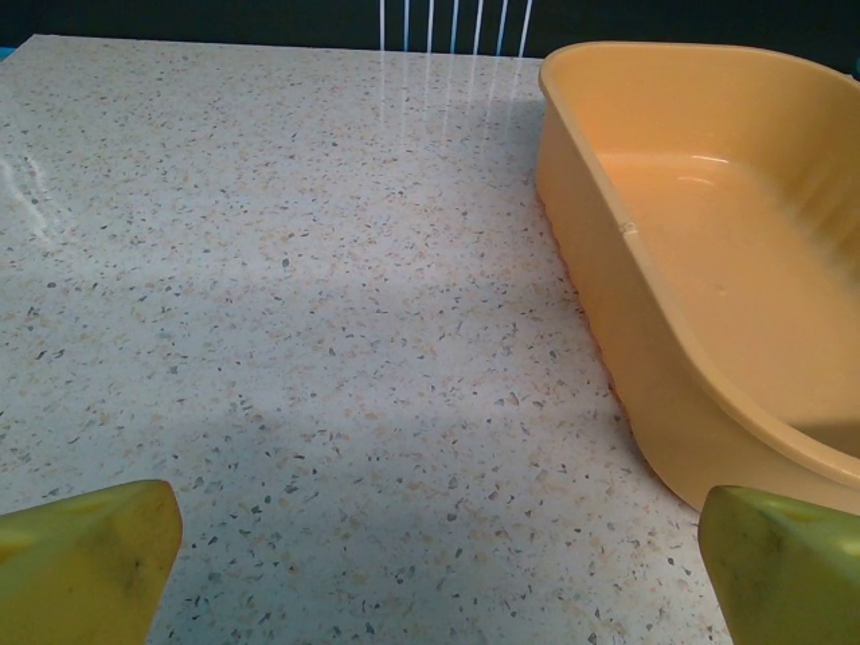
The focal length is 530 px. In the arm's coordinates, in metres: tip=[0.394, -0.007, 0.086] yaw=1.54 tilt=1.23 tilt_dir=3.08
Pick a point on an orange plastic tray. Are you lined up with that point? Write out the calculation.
Orange plastic tray: pixel (700, 164)
Spot straight below the gripper: (416, 622)
Offset right in the image: about 0.160 m
Offset up in the image: about 0.241 m
Image right, in the arm's axes = (cos(yaw), sin(yaw)) = (cos(1.54), sin(1.54)) = (0.031, 1.000)
Image up, in the arm's axes = (-sin(yaw), cos(yaw)) = (-1.000, 0.031)
Move = offset right * image right + offset up * image up = 0.160 * (0.031, 1.000) + 0.241 * (-1.000, 0.031) = (-0.236, 0.167) m
Goal = tip + move = (0.394, -0.007) + (-0.236, 0.167) = (0.158, 0.160) m
Distance to move = sqrt((-0.236)^2 + 0.167^2) = 0.289 m
Lined up (within 0.02 m)? 0.289 >= 0.02, so no
